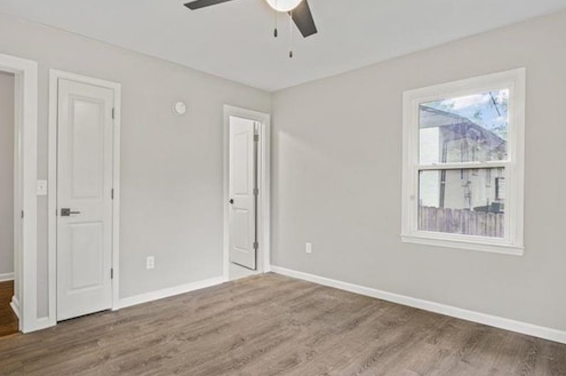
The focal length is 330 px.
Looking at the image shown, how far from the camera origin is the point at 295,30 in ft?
9.58

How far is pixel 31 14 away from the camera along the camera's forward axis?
2.48 m

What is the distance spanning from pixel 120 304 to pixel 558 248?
385 cm

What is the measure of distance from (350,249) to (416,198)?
960mm

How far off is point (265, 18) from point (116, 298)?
2.95 meters

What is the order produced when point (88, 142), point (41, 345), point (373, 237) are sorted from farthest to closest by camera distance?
point (373, 237) → point (88, 142) → point (41, 345)

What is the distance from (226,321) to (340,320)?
1.05 metres

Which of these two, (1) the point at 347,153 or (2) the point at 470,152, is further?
(1) the point at 347,153

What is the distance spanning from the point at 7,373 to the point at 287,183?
11.3ft

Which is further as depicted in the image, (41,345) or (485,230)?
(485,230)

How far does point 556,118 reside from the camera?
2837 mm

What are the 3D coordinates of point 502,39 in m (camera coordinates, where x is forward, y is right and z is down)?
(3.04, 1.87, -1.28)

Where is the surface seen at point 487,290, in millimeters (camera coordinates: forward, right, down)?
(3149, 1795, 912)

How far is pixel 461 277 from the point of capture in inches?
129

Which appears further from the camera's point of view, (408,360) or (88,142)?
(88,142)

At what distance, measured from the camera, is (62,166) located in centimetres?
279

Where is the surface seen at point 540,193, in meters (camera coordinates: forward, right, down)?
(2.90, 2.05, 0.05)

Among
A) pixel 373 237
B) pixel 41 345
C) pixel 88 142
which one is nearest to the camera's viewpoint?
pixel 41 345

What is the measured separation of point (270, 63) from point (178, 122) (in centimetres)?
122

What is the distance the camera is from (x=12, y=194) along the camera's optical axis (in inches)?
157

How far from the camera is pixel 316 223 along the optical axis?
4338 mm

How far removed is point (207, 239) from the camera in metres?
3.99

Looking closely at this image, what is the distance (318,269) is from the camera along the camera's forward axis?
14.2 feet
